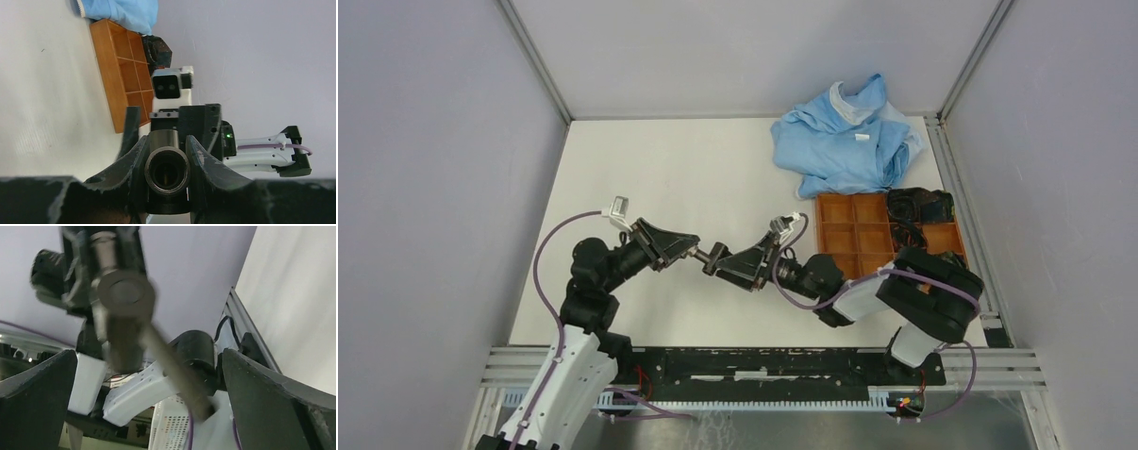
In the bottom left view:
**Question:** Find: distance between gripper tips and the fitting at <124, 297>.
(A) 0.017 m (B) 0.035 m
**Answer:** (B)

